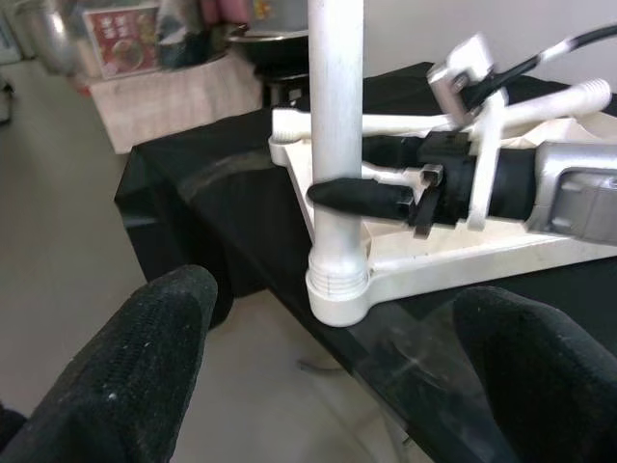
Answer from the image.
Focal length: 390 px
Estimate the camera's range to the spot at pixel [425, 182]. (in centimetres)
26.4 centimetres
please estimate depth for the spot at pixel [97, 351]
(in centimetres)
6.5 centimetres
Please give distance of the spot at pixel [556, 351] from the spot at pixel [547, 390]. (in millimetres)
7 millimetres
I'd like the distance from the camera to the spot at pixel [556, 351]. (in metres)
0.068 metres
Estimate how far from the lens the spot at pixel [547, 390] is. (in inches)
2.7 inches
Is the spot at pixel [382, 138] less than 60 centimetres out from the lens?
yep
